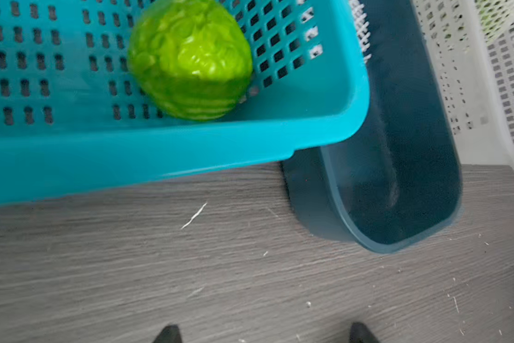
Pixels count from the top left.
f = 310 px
the fruit @ column 188, row 45 width, estimated (mm) = 64
nearest to cam (the fruit @ column 188, row 45|the white basket) = fruit
